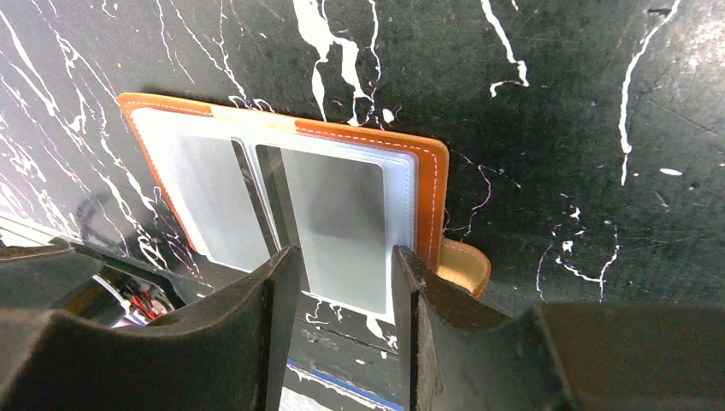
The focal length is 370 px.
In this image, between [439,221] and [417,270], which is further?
[439,221]

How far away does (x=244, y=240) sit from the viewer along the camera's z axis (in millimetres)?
195

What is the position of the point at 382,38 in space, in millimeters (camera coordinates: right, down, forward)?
(6, -50, 109)

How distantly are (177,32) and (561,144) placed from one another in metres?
0.14

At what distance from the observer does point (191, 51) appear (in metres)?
0.14

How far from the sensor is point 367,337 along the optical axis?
8.58 inches

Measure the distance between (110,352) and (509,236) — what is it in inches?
4.69

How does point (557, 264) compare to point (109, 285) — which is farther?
point (109, 285)

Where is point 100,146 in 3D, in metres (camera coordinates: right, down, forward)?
(-0.162, -0.038, 0.226)

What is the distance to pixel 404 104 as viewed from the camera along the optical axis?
0.387ft

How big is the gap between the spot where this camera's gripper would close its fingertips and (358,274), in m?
0.03

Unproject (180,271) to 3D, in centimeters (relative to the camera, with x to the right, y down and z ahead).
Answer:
(-14.3, 4.8, 28.9)

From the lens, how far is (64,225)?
0.36 m

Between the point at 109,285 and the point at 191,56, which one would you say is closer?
the point at 191,56

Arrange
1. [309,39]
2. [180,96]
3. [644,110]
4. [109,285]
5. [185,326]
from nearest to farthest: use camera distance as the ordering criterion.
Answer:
[185,326] < [644,110] < [309,39] < [180,96] < [109,285]

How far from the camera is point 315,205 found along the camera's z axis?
0.16 meters

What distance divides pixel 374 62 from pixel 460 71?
27 millimetres

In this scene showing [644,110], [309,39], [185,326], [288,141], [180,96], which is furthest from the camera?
[180,96]

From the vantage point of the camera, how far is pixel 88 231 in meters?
0.34

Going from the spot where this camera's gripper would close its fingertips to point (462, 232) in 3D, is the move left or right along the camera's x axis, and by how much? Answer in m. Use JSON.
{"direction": "right", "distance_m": 0.045}

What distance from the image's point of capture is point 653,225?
0.10 metres

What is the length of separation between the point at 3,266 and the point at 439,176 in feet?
0.55

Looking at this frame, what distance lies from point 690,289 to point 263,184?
0.512ft

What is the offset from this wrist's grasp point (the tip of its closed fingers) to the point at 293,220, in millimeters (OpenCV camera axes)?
(-24, -13, 20)

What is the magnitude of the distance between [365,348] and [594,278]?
0.14 metres

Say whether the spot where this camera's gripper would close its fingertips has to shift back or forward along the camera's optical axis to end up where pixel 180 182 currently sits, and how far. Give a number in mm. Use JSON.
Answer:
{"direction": "forward", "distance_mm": 39}

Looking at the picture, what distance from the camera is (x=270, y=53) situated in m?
0.13
